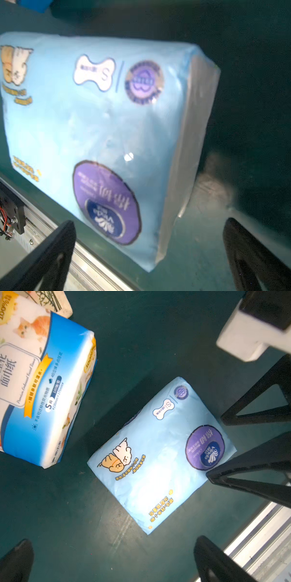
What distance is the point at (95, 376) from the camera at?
21.1 cm
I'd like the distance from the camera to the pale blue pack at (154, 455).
17.1 cm
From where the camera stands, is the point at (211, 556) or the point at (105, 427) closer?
the point at (211, 556)
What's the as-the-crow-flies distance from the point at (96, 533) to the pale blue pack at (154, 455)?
13.7 cm
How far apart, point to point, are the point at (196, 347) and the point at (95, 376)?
14.5 cm
